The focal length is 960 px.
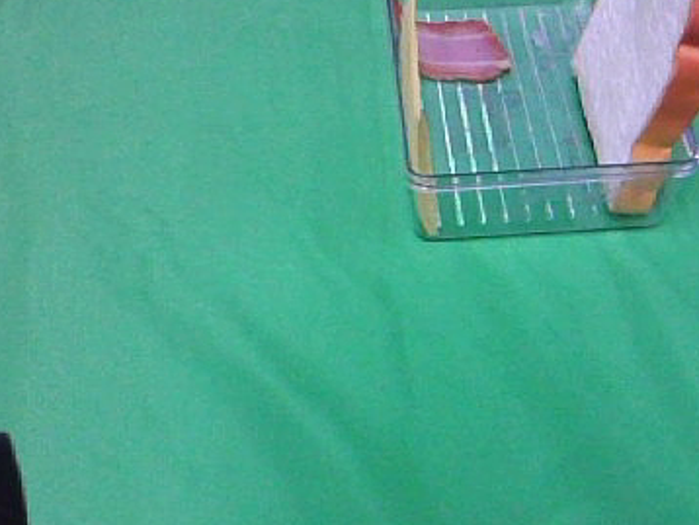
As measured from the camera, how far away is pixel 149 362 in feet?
1.388

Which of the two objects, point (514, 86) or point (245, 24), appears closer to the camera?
point (514, 86)

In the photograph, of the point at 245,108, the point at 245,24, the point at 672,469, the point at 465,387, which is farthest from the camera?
the point at 245,24

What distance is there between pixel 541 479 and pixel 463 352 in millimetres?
66

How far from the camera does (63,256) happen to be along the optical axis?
0.459 m

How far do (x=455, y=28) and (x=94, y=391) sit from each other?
0.286 metres

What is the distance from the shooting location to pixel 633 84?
1.422 feet

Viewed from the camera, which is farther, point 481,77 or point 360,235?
point 481,77

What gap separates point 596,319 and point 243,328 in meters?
0.158

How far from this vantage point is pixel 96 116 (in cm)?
51.6

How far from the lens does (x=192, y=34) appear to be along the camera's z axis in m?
0.555

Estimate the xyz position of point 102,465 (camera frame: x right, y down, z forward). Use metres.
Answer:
(-0.098, 0.081, 0.394)

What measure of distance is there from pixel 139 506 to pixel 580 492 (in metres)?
0.172

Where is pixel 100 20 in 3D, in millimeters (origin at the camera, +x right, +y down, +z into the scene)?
(-143, -139, 564)

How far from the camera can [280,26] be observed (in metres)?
0.558

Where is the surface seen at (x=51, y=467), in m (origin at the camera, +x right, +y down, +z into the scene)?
(-0.117, 0.081, 0.395)

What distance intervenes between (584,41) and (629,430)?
21.7 centimetres

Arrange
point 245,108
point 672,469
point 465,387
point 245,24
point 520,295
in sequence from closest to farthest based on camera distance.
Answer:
point 672,469 → point 465,387 → point 520,295 → point 245,108 → point 245,24

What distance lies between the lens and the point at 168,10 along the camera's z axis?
56.9 centimetres

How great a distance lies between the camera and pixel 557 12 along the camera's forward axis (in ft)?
1.833

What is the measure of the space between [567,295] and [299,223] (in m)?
0.132

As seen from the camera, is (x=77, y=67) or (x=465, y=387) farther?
(x=77, y=67)

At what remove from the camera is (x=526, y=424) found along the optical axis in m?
0.397
